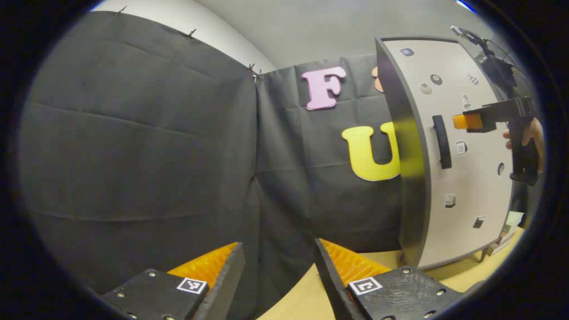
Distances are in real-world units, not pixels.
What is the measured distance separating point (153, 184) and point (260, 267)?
2.605 ft

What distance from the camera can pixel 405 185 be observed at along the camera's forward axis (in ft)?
1.817

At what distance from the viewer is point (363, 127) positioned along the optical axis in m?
0.786

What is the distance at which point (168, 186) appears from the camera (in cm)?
56.1

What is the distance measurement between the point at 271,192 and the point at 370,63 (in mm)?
1066

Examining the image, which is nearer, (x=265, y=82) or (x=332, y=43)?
(x=265, y=82)

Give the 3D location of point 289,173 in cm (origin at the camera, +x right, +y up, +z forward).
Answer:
(2.6, -7.5, 89.5)

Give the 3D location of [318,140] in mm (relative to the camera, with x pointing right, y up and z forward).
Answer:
(173, 108, 874)

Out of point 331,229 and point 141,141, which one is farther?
point 331,229

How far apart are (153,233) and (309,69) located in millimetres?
1292

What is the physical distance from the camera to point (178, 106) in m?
0.641

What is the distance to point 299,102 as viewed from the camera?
969mm

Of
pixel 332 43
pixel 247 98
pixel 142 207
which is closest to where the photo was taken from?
pixel 142 207

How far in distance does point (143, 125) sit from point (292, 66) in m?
1.000

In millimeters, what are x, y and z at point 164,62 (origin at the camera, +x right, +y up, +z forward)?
(-559, 517, 568)

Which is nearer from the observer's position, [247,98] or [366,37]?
[247,98]

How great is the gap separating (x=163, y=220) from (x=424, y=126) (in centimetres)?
89.0

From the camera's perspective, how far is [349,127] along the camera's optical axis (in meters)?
0.828

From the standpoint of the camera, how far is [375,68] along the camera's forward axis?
835 mm

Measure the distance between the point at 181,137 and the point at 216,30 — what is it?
4.981 feet

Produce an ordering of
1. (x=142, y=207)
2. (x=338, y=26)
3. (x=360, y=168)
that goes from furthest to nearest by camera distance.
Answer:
(x=338, y=26) > (x=360, y=168) > (x=142, y=207)

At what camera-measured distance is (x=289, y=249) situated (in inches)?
33.89

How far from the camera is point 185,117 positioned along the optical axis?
669 mm
